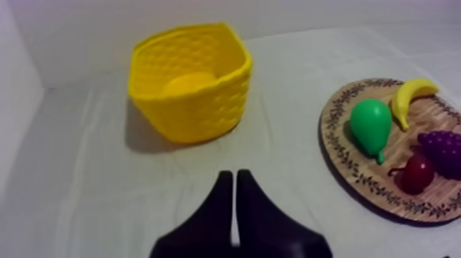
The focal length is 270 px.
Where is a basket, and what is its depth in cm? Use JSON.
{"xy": [191, 72], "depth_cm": 56.9}
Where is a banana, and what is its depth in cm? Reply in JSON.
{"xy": [418, 88], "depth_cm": 42.2}
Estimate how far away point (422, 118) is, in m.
0.411
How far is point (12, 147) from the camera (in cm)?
47.8
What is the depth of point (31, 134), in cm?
53.9
